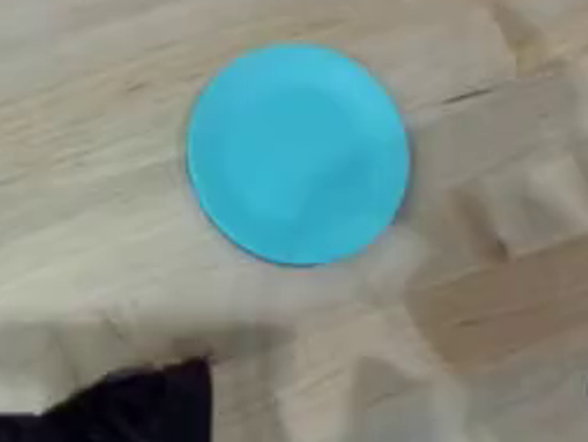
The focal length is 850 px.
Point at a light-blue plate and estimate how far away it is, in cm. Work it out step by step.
Position in the image: (298, 138)
Edge pixels: (189, 154), (410, 154)
Span in the image = 410 - 189 = 221 px
Actual span: about 11.5 cm
Distance = focal length * actual span / span in the image = 850 * 11.5 / 221 = 44.2 cm
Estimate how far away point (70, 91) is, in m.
0.425
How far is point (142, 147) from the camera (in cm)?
42.7
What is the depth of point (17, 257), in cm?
41.2
